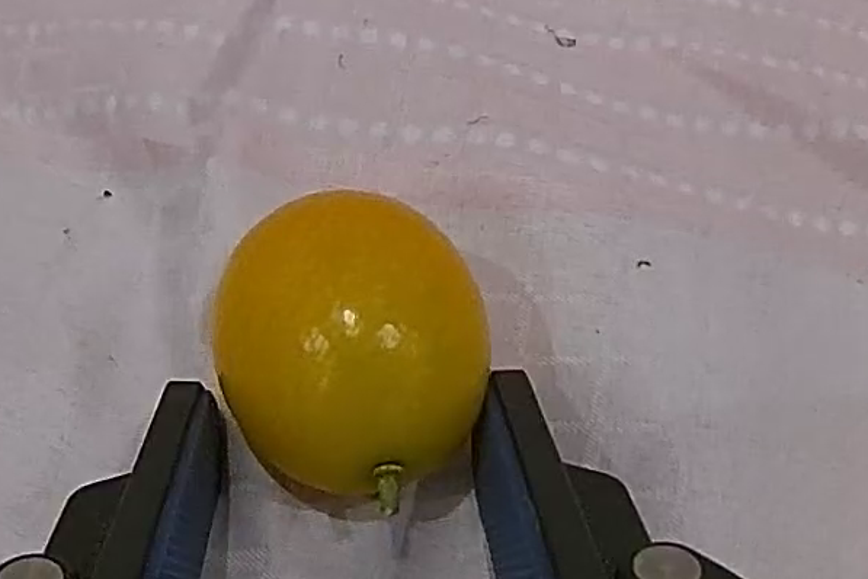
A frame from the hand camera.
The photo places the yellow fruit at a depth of 4.0 inches.
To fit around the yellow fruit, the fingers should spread 1.4 inches.
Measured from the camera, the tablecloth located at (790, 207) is 5.5 inches away.
